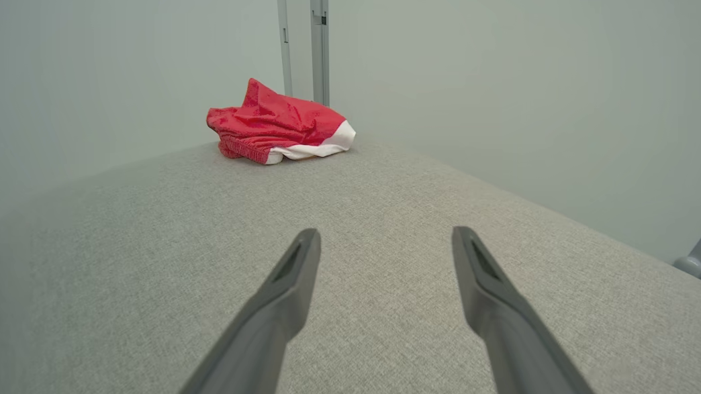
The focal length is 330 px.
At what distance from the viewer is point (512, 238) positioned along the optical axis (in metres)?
0.30

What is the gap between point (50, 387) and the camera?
0.663 feet

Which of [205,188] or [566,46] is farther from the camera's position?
[566,46]

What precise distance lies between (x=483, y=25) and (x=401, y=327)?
653mm

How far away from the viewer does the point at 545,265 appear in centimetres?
27.0

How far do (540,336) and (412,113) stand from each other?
837 mm

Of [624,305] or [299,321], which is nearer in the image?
[299,321]

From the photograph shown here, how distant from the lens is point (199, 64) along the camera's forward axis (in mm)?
819

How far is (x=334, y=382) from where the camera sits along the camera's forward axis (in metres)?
0.19

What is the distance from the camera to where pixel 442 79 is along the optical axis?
762 mm

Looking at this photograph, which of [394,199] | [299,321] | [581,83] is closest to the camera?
[299,321]

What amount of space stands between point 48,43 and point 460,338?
0.82 m

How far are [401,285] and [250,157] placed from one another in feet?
0.87

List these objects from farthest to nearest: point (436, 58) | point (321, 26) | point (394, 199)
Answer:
point (321, 26), point (436, 58), point (394, 199)

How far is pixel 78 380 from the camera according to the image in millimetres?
203

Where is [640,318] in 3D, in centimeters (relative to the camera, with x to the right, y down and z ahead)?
(21.5, 9.0, 22.1)

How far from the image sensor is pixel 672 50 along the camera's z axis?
0.45 metres

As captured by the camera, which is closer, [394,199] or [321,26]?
[394,199]

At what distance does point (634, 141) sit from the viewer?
513 millimetres

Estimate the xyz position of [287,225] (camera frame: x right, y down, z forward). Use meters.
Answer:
(-0.058, 0.028, 0.314)

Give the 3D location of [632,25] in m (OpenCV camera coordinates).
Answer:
(0.430, -0.263, 0.473)

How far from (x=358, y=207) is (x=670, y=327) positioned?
270mm

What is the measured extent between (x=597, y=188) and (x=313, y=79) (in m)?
0.85
